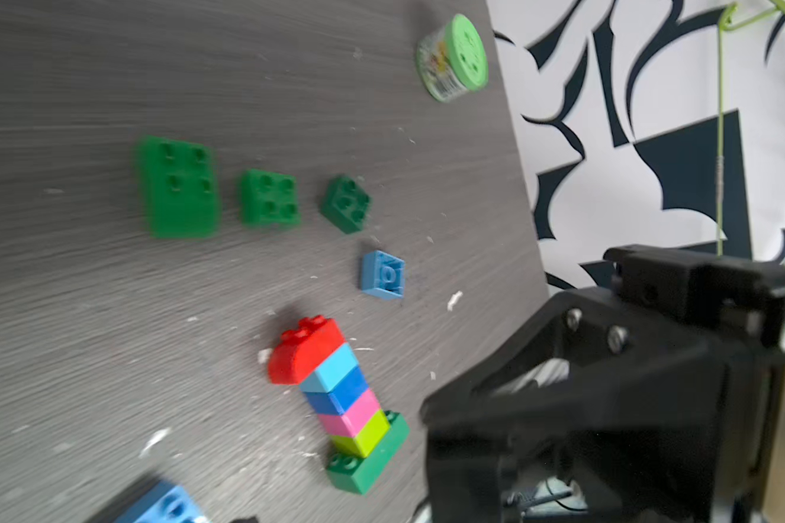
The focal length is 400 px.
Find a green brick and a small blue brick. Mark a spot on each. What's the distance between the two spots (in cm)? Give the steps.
Green brick: pixel (176, 164), depth: about 21.8 cm
Small blue brick: pixel (381, 267), depth: about 34.4 cm
Gap across the image: about 10.1 cm
Depth gap = 34.4 - 21.8 = 12.6 cm
Total distance = sqrt(gap across the image^2 + depth gap^2) = sqrt(10.1^2 + 12.6^2) = 16.1 cm
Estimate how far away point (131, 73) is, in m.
0.222
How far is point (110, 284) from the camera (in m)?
0.206
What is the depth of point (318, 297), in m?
0.311
